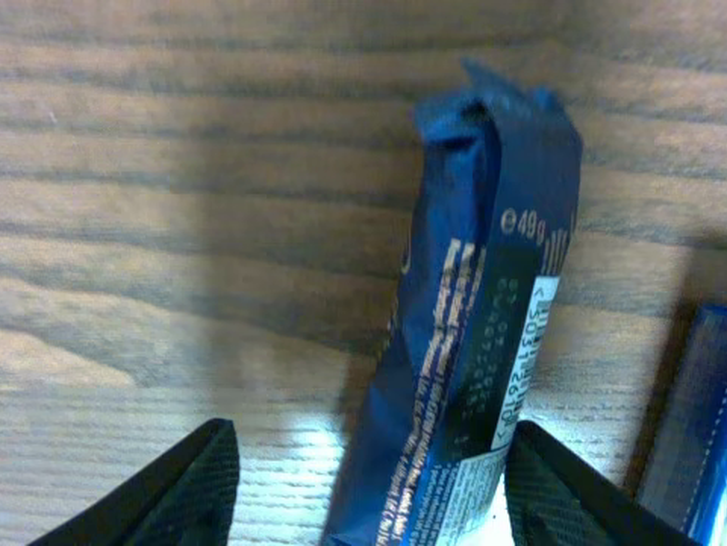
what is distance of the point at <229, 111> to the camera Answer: 3.9 inches.
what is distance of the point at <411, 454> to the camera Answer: 3.0 inches.
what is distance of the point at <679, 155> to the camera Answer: 3.7 inches.
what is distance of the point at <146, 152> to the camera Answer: 4.0 inches.
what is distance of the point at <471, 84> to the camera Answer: 3.7 inches.
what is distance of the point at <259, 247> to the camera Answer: 4.1 inches.
